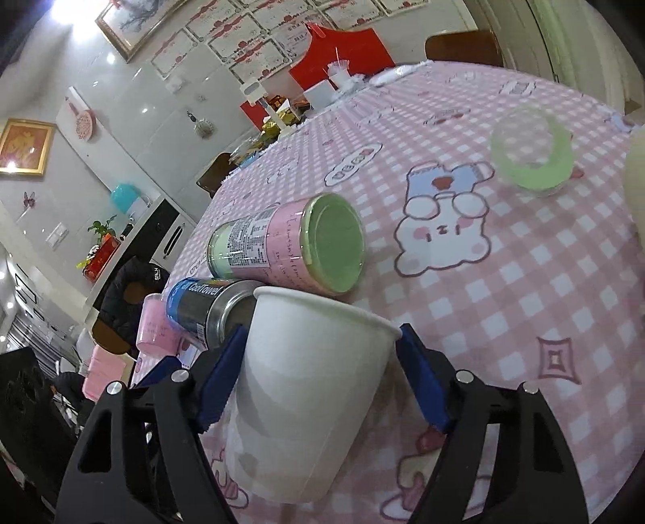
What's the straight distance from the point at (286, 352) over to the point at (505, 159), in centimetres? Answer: 22.3
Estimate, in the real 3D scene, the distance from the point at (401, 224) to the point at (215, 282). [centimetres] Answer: 14.6
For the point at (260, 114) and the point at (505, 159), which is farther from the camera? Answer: point at (260, 114)
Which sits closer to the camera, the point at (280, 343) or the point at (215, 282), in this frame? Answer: point at (280, 343)
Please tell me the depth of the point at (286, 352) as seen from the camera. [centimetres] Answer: 8.3
